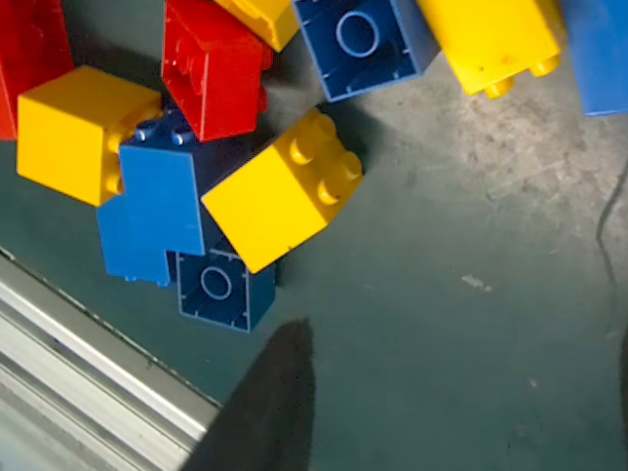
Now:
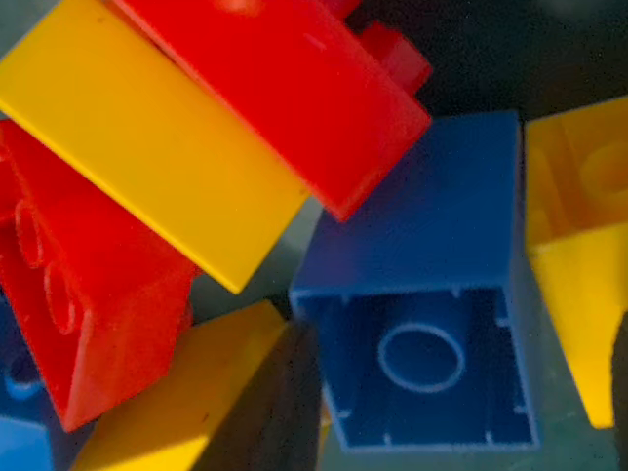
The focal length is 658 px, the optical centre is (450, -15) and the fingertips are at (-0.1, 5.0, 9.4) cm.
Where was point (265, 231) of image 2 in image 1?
out of view
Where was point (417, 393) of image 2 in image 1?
[358, 57]
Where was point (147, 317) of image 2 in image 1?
[238, 66]
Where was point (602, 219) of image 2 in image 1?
out of view
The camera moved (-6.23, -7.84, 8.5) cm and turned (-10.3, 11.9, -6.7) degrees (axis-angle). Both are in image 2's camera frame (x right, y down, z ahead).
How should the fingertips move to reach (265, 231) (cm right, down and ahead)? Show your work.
Match in image 1: out of view, so can't triangulate
Depth by eye ≈ 10.3 cm
Right of the camera ≈ -2.9 cm
Down from the camera ≈ 3.6 cm
Offset = (right, down, depth) − fingertips = (-2.9, 3.6, 10.3) − (-0.1, 5.0, 9.4) = (-2.8, -1.4, 0.9) cm
Would closing now pinch that exact spot? maybe
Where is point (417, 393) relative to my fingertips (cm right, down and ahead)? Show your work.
Match in image 1: (358, 57)
Lens distortion: small
Without the rotation = (358, 57) rotated by (10.3, -11.9, 6.7) degrees = (211, -81)
Shift in y = -81 − 393 = -474 px
Pixels from centre = -81 − (-15) = -66 px
Depth = (focal length × move down − pixels from centre × move ahead) ÷ shift = (658 × (-7.84) − (-66) × 8.5) ÷ (-474) = (-5158.72 − (-561)) ÷ (-474) = -4597.72 ÷ (-474) = 9.7 cm
Right of the camera ≈ -0.5 cm
Down from the camera ≈ 5.7 cm
Offset = (right, down, depth) − fingertips = (-0.5, 5.7, 9.7) − (-0.1, 5.0, 9.4) = (-0.4, 0.7, 0.3) cm
Would closing now pinch that exact spot? yes
